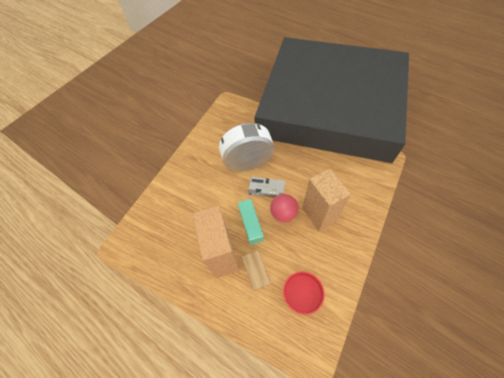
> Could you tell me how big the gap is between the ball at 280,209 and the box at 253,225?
About 2 cm
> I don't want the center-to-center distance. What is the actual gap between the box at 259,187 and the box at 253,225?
About 2 cm
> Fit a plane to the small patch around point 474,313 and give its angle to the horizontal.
About 0°
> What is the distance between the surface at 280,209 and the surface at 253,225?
About 5 cm
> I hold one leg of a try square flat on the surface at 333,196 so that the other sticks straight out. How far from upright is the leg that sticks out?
About 0°
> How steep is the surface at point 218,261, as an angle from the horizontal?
About 90°
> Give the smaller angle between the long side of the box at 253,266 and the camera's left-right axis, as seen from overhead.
About 69°
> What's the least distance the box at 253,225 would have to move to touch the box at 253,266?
About 1 cm
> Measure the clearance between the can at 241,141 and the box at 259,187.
About 2 cm
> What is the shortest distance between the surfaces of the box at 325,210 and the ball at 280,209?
About 1 cm
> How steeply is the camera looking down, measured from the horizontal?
About 61°
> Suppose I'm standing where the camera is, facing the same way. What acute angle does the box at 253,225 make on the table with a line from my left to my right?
About 73°
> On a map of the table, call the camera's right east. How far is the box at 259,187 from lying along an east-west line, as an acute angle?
About 9°
